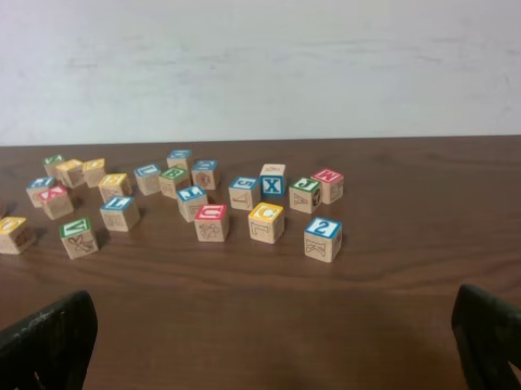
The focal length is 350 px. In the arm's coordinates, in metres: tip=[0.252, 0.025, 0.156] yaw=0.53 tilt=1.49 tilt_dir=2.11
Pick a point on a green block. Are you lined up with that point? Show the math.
Green block: pixel (74, 228)
Going straight down, the gripper lands: below the image
Error right in the image ~ -0.222 m
Error up in the image ~ 0.245 m
Image right, in the arm's axes = (cos(yaw), sin(yaw)) = (cos(0.53), sin(0.53)) = (0.863, 0.506)
Image up, in the arm's axes = (-sin(yaw), cos(yaw)) = (-0.506, 0.863)
Move = error right * image right + error up * image up = -0.222 * (0.863, 0.506) + 0.245 * (-0.506, 0.863) = (-0.316, 0.099) m
New position = tip + move = (0.252, 0.025) + (-0.316, 0.099) = (-0.064, 0.124) m
Distance to move = sqrt((-0.316)**2 + 0.099**2) = 0.331 m
Lined up (within 0.02 m)? 0.331 >= 0.02, so no
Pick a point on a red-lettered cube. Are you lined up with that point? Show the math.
Red-lettered cube: pixel (212, 223)
Going straight down, the gripper lands: below the image
Error right in the image ~ -0.072 m
Error up in the image ~ 0.246 m
Image right, in the arm's axes = (cos(yaw), sin(yaw)) = (cos(0.53), sin(0.53)) = (0.863, 0.506)
Image up, in the arm's axes = (-sin(yaw), cos(yaw)) = (-0.506, 0.863)
Move = error right * image right + error up * image up = -0.072 * (0.863, 0.506) + 0.246 * (-0.506, 0.863) = (-0.187, 0.176) m
New position = tip + move = (0.252, 0.025) + (-0.187, 0.176) = (0.065, 0.201) m
Distance to move = sqrt((-0.187)**2 + 0.176**2) = 0.257 m
Lined up (within 0.02 m)? 0.257 >= 0.02, so no
